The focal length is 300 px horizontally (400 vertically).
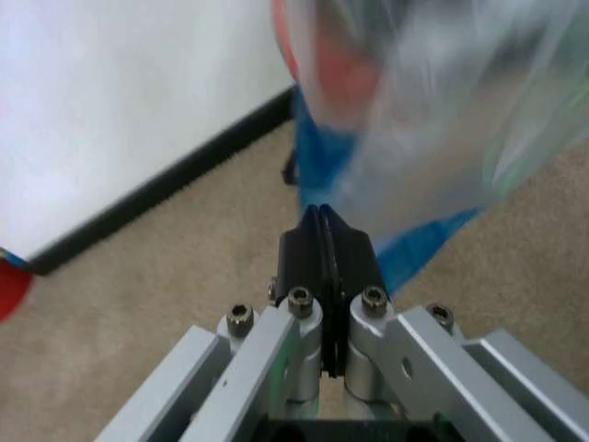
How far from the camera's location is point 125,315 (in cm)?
53.8

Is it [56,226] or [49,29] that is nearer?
[49,29]

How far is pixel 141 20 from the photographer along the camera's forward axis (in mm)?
415

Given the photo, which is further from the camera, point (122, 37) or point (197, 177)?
point (197, 177)

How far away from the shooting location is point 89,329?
55.2 cm

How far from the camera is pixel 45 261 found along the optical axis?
2.036 ft

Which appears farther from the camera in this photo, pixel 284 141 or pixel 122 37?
pixel 284 141

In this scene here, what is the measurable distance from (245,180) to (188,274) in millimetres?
168

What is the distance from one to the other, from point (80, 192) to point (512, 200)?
0.713 meters

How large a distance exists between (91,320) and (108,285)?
0.054m

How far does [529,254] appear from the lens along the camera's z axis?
38.1 cm

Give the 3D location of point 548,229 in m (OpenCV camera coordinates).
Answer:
(0.333, 0.005, 0.385)

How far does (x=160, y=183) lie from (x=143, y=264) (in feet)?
0.402

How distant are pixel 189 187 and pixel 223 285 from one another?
0.663ft

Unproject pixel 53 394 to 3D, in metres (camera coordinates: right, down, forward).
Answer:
(-0.417, 0.222, 0.518)

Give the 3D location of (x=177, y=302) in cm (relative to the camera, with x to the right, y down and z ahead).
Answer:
(-19.9, 10.1, 51.5)

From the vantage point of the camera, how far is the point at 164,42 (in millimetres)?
441

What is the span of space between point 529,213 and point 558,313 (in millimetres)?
104

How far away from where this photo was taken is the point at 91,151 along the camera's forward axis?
508 millimetres

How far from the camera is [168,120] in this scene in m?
0.518

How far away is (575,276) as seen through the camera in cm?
35.7
